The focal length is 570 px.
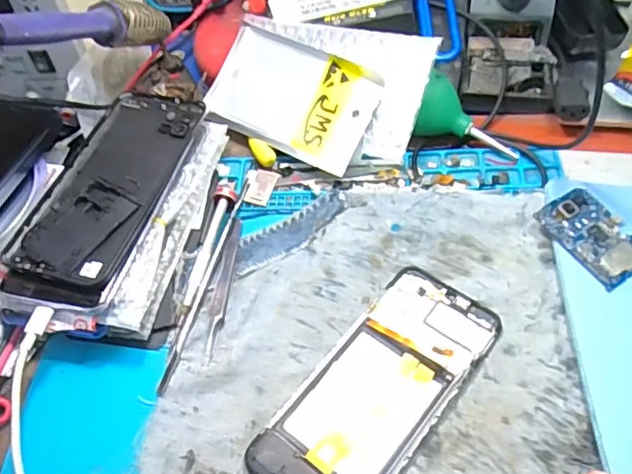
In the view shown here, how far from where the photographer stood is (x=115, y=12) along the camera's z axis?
402mm

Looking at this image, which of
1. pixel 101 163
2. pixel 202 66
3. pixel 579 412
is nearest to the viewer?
pixel 579 412

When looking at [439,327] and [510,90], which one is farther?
[510,90]

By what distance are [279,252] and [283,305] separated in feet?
0.135

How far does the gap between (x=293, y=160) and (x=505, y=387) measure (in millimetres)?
223

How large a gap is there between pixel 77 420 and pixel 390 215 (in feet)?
0.790

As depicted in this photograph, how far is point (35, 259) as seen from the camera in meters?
0.356

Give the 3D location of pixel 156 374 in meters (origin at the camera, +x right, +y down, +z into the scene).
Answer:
(-0.098, 0.084, 0.351)

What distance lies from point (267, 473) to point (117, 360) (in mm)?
122

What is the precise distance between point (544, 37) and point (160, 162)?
32.9 cm

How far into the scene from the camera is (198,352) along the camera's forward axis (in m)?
0.357

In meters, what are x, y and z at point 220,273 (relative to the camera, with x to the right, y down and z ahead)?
(-0.064, 0.024, 0.387)

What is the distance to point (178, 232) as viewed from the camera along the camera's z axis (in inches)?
15.63

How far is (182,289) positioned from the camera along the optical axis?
38.0 cm

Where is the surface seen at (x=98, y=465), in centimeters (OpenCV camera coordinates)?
(-12.2, 12.9, 32.4)

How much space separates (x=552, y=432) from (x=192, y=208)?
26.8 cm

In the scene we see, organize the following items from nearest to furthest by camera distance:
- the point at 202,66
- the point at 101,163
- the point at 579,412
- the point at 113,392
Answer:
1. the point at 579,412
2. the point at 113,392
3. the point at 101,163
4. the point at 202,66

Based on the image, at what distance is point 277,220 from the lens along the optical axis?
413 millimetres

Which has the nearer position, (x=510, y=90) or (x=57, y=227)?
(x=57, y=227)

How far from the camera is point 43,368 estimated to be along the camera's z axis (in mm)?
364

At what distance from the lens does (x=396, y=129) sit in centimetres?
40.6

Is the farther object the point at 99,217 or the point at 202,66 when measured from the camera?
the point at 202,66

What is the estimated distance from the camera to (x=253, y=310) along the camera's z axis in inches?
14.60
